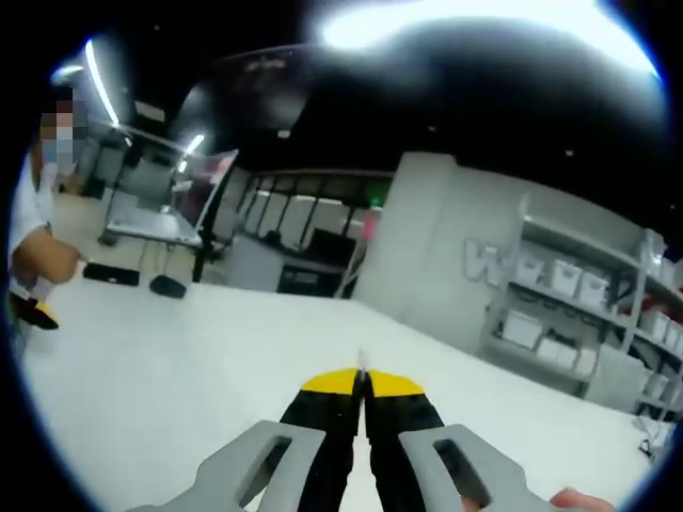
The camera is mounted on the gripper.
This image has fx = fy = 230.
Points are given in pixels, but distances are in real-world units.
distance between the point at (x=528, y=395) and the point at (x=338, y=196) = 3.91 m
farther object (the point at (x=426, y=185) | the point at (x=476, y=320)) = The point at (x=426, y=185)
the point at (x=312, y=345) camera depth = 0.49 m
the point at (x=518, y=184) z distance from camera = 2.26 m
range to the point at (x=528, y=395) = 0.49 m
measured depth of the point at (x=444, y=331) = 2.44 m
